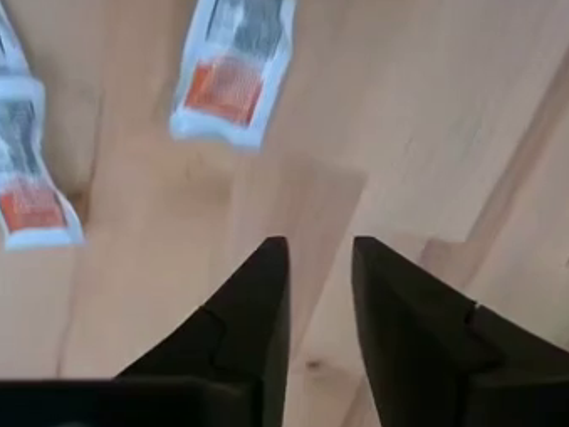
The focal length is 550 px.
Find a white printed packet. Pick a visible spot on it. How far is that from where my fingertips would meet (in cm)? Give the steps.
Where the fingertips would meet: at (334, 269), depth ≈ 10.9 cm
White printed packet: at (237, 49), depth ≈ 15.7 cm
Forward = object depth - fingertip depth = 15.7 - 10.9 = 4.8 cm
Right of the fingertips ≈ -2.3 cm
Down from the fingertips ≈ -5.5 cm
Distance = sqrt(forward^2 + right^2 + down^2) = sqrt(4.8^2 + (-2.3)^2 + (-5.5)^2) = 7.7 cm
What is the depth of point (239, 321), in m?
0.071
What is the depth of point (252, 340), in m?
0.066
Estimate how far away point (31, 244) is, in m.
0.190
